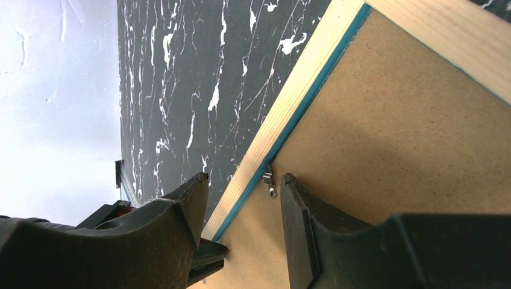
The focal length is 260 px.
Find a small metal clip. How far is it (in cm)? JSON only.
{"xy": [267, 176], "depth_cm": 16.6}
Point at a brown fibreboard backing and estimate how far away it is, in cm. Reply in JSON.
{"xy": [396, 147], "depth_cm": 10.1}
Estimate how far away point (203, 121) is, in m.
0.260
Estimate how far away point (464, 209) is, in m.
0.087
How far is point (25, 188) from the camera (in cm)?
56.8
